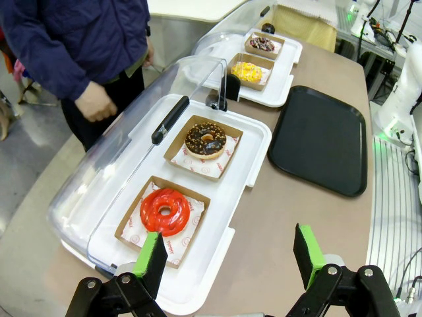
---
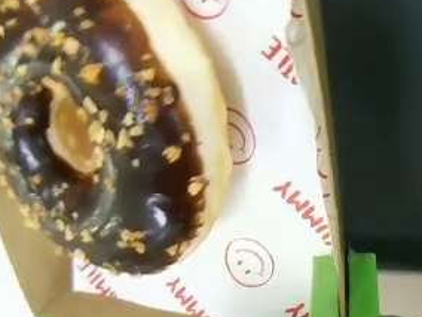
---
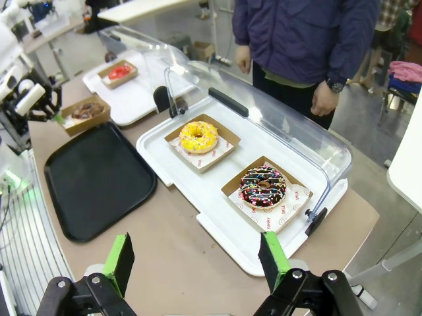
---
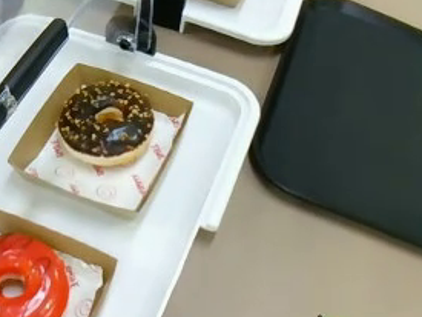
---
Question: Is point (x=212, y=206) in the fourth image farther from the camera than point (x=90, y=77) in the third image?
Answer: nope

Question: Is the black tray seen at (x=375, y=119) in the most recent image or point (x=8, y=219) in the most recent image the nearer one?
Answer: point (x=8, y=219) in the most recent image

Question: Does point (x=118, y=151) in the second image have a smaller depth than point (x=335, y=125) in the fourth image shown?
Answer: yep

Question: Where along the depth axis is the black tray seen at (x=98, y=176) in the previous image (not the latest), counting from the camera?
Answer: 0.567 metres

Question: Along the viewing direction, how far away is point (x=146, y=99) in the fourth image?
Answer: 0.550 metres

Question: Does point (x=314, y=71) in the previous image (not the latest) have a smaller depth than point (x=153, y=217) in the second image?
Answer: nope

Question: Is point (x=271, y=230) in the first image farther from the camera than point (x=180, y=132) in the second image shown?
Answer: yep

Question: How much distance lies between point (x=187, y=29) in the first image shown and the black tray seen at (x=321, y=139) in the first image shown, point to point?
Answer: 1.032 metres

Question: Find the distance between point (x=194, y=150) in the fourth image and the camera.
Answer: 0.557 metres

